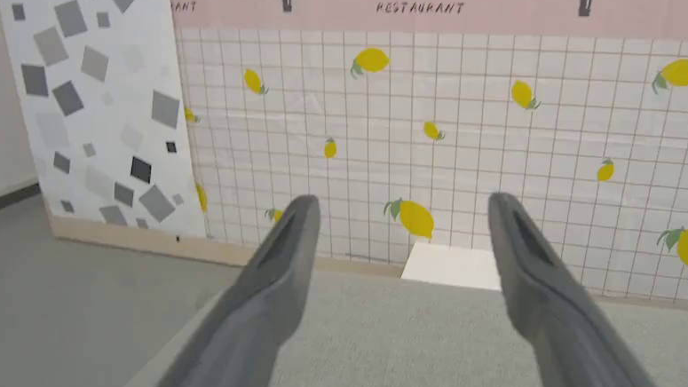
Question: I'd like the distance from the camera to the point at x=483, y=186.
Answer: Approx. 945 mm

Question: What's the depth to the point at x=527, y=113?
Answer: Approx. 861 mm

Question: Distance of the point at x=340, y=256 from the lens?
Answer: Approx. 1134 mm

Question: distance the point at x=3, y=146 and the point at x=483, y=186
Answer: Approx. 1706 mm

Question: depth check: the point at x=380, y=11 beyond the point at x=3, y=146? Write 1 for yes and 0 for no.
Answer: 0

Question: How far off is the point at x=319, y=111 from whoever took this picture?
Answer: Approx. 1006 mm

